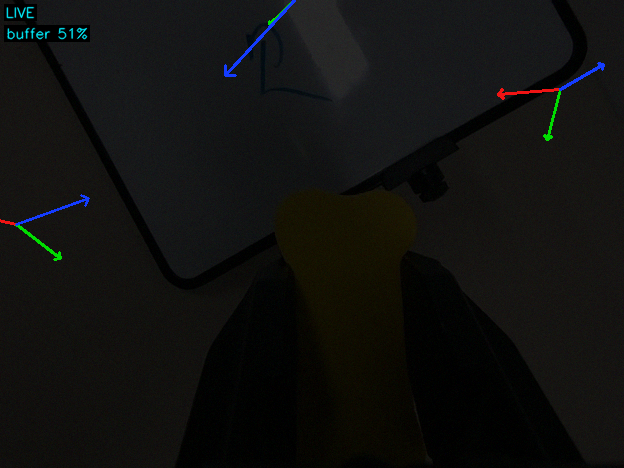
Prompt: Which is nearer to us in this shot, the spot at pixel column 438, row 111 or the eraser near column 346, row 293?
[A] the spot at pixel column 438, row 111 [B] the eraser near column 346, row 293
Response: [B]

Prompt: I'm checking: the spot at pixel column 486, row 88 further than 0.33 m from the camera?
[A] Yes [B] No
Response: [B]

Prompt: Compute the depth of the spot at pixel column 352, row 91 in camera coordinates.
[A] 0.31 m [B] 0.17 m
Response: [B]

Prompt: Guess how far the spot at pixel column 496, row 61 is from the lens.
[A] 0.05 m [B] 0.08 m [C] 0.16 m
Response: [C]

